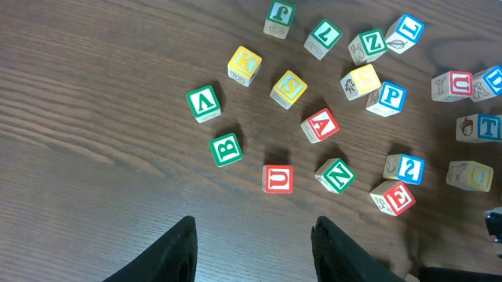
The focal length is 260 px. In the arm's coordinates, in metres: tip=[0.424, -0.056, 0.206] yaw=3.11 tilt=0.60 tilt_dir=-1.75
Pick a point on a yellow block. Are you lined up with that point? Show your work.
Yellow block: pixel (290, 87)
Where the gripper would land, going straight down: (234, 193)
Gap right in the image ≈ 0.061 m
Gap up in the image ≈ 0.123 m
Image right, in the arm's axes = (cos(yaw), sin(yaw)) = (cos(3.11), sin(3.11)) = (-1.000, 0.032)
Image up, in the arm's axes = (-sin(yaw), cos(yaw)) = (-0.032, -1.000)
Move = gap right * image right + gap up * image up = 0.061 * (-1.000, 0.032) + 0.123 * (-0.032, -1.000) = (-0.065, -0.121) m
New position = tip + move = (0.424, -0.056) + (-0.065, -0.121) = (0.359, -0.177) m
Distance to move = sqrt((-0.065)^2 + (-0.121)^2) = 0.137 m
Lined up (within 0.02 m)? 0.137 >= 0.02, so no
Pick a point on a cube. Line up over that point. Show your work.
Cube: pixel (245, 63)
Where the gripper would land, going straight down: (234, 193)
Gap right in the image ≈ 0.008 m
Gap up in the image ≈ 0.148 m
Image right, in the arm's axes = (cos(yaw), sin(yaw)) = (cos(3.11), sin(3.11)) = (-1.000, 0.032)
Image up, in the arm's axes = (-sin(yaw), cos(yaw)) = (-0.032, -1.000)
Move = gap right * image right + gap up * image up = 0.008 * (-1.000, 0.032) + 0.148 * (-0.032, -1.000) = (-0.013, -0.148) m
New position = tip + move = (0.424, -0.056) + (-0.013, -0.148) = (0.411, -0.204) m
Distance to move = sqrt((-0.013)^2 + (-0.148)^2) = 0.149 m
Lined up to begin with (within 0.02 m)? 0.149 >= 0.02, so no
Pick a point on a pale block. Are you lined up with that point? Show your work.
Pale block: pixel (469, 176)
Where the gripper would land, going straight down: (234, 193)
Gap right in the image ≈ 0.275 m
Gap up in the image ≈ 0.024 m
Image right, in the arm's axes = (cos(yaw), sin(yaw)) = (cos(3.11), sin(3.11)) = (-1.000, 0.032)
Image up, in the arm's axes = (-sin(yaw), cos(yaw)) = (-0.032, -1.000)
Move = gap right * image right + gap up * image up = 0.275 * (-1.000, 0.032) + 0.024 * (-0.032, -1.000) = (-0.276, -0.015) m
New position = tip + move = (0.424, -0.056) + (-0.276, -0.015) = (0.148, -0.071) m
Distance to move = sqrt((-0.276)^2 + (-0.015)^2) = 0.276 m
Lined up (within 0.02 m)? 0.276 >= 0.02, so no
